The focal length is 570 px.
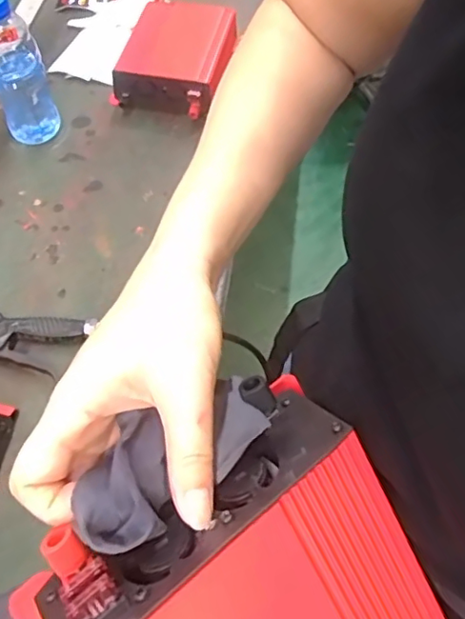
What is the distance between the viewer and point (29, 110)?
73.3 cm

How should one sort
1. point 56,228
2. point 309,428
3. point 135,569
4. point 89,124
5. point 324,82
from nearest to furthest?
1. point 135,569
2. point 309,428
3. point 324,82
4. point 56,228
5. point 89,124

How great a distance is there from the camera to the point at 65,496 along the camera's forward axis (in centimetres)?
24.6

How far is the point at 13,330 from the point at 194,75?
409mm

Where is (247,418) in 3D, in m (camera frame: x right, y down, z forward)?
(0.006, 0.048, 0.268)

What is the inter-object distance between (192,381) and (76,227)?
0.49 m

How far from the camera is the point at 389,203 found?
0.21 metres

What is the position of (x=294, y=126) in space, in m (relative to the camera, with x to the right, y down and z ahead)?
(0.037, -0.109, 0.331)

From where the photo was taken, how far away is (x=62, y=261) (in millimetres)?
667

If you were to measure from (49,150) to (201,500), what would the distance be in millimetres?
629

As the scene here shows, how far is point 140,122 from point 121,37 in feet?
0.73

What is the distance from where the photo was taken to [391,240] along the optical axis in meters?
0.21

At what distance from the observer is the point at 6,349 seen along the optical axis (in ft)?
1.96

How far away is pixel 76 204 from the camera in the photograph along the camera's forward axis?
2.322ft

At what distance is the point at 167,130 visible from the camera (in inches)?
30.37

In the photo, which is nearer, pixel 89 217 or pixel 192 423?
pixel 192 423

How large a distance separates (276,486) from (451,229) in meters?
0.12

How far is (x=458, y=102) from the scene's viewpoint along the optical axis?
18.7 cm

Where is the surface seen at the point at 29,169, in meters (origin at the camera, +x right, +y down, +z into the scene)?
(-0.272, -0.188, 0.732)

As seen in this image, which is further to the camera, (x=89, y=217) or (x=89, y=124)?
(x=89, y=124)

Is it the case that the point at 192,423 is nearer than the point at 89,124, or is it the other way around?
the point at 192,423

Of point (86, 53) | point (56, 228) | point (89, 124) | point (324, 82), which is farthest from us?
point (86, 53)

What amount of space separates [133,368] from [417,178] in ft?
0.44
